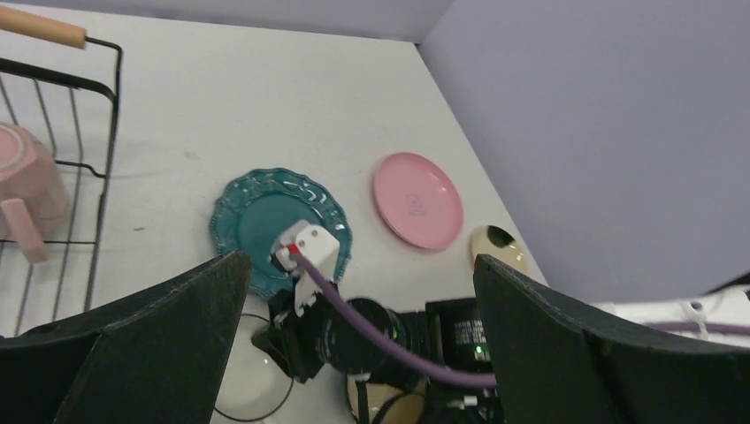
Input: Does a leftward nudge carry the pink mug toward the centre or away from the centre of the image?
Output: Away from the centre
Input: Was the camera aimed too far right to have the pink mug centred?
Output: Yes
